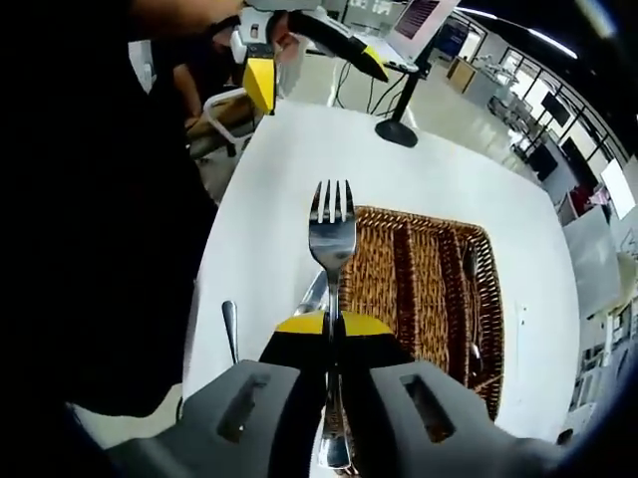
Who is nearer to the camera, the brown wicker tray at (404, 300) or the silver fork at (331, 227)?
The silver fork sits closer.
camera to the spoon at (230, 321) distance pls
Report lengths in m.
I'd say 0.214 m.
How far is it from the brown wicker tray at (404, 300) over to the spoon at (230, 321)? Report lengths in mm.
Estimated: 215 mm.
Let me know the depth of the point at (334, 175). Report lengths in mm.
About 353 mm.
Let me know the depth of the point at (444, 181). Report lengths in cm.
Estimated at 40.5 cm.
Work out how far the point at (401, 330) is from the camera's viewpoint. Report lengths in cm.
Around 22.8 cm.
